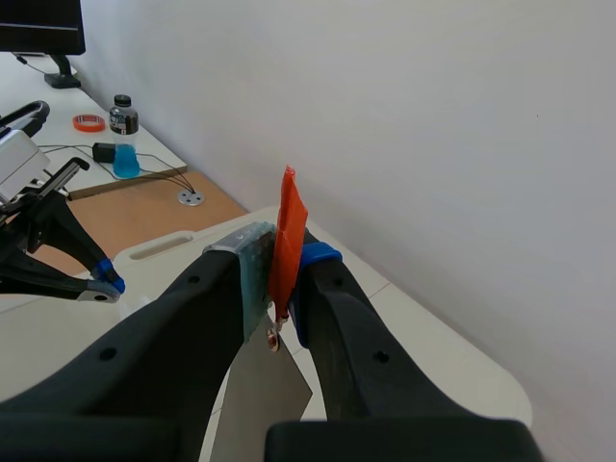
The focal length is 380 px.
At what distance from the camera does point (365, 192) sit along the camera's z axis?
811 mm

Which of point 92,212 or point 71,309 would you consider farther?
point 92,212

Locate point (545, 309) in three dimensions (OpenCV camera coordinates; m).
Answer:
(0.396, 0.138, 0.636)

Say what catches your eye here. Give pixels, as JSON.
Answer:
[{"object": "orange handle", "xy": [286, 226]}]

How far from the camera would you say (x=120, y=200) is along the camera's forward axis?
999mm

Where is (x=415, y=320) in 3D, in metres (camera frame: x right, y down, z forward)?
(0.164, 0.148, 0.605)

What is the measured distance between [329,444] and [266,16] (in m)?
0.93

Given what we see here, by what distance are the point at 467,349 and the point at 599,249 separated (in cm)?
24.7

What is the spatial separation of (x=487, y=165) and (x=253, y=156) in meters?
0.60

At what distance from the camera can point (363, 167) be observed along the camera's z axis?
79.3cm

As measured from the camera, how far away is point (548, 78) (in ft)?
1.74

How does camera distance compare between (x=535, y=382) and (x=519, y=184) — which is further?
(x=535, y=382)

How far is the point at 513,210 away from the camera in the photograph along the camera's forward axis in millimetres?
620

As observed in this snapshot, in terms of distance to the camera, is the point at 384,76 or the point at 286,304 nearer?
the point at 286,304

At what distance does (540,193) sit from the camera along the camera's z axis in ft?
1.92

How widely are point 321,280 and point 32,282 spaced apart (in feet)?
0.83

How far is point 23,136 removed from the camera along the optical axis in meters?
0.21

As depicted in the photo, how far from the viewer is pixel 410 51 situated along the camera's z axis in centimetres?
64.5
